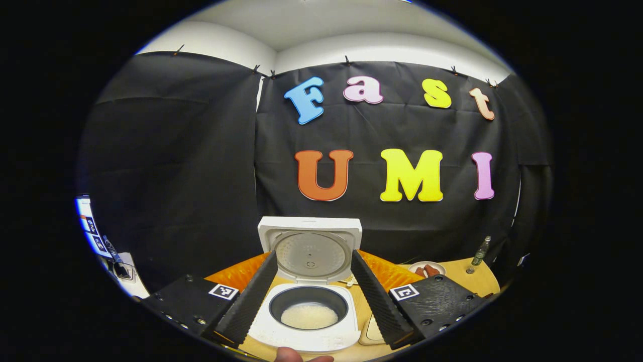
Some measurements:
From the look of it, pixel (386, 112) is 752 mm from the camera.
Between pixel (455, 161) and pixel (261, 179), the object deeper in the scene is pixel (261, 179).
Pixel (449, 156) appears at a camera distance of 654 mm.
